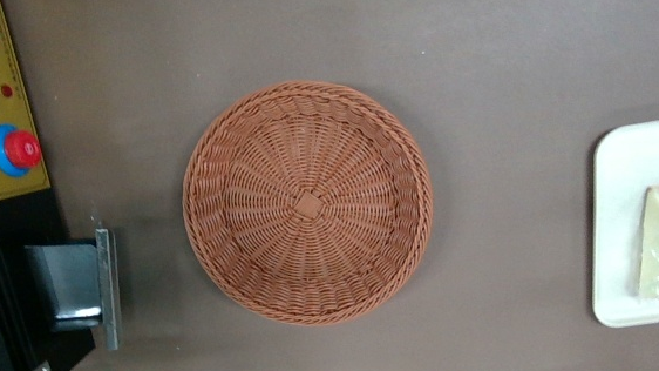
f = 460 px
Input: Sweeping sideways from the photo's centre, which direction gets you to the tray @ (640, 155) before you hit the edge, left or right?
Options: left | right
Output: right
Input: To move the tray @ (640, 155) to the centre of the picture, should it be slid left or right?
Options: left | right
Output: left
